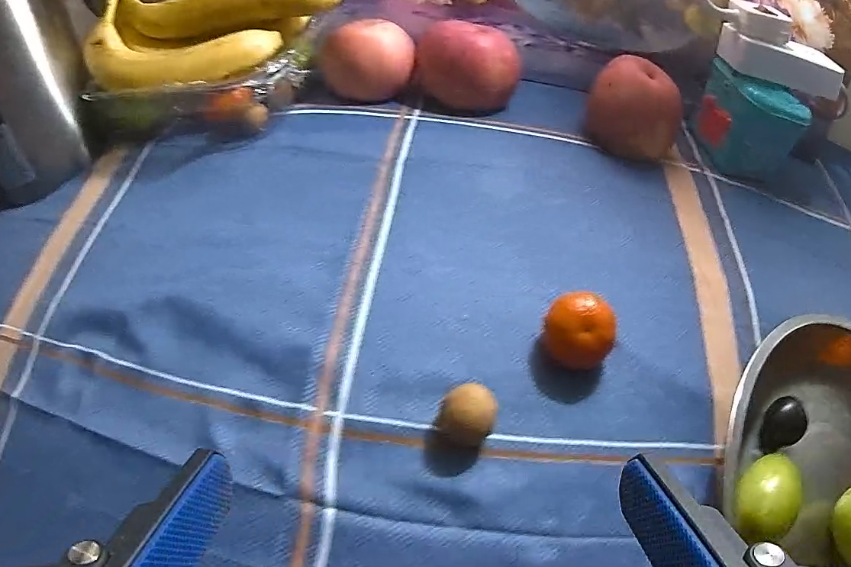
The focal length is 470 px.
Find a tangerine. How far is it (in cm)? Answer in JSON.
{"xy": [581, 323], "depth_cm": 20.9}
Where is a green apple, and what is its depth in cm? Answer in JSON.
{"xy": [767, 489], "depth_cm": 16.1}
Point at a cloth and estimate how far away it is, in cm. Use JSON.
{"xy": [280, 299], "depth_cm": 24.1}
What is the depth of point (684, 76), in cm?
33.7
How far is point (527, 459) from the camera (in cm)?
20.2
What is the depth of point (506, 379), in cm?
22.3
